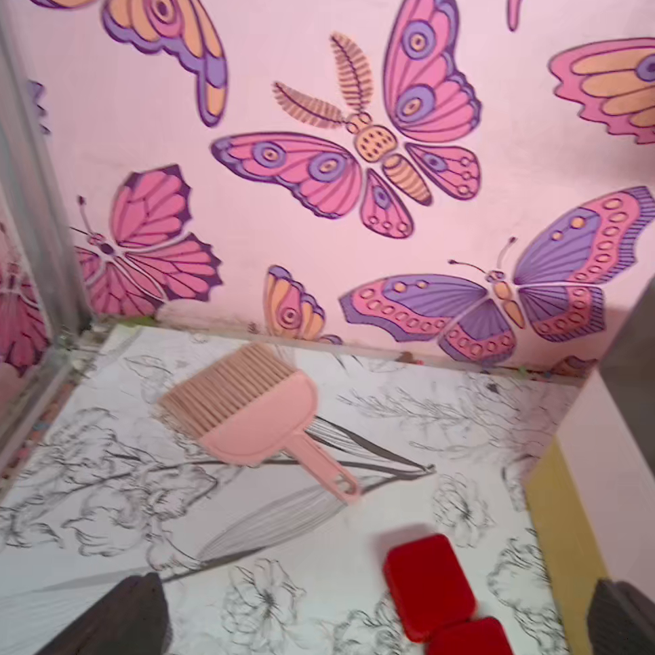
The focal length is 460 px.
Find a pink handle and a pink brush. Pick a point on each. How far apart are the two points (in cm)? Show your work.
Pink handle: at (303, 448), depth ≈ 40.9 cm
Pink brush: at (249, 403), depth ≈ 43.0 cm
Difference in the image plane ≈ 6.5 cm
Depth difference = 43.0 − 40.9 = 2.1 cm
Straight-line distance = √(difference in the image plane² + depth difference²) = √(6.5² + 2.1²) = 6.8 cm
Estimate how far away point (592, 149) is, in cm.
41.7
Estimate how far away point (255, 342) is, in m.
0.488
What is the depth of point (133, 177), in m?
0.426
